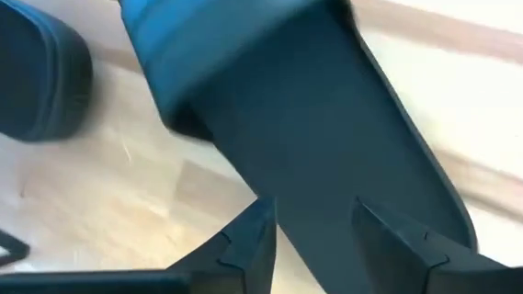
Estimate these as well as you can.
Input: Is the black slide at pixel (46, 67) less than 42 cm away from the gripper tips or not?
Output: yes
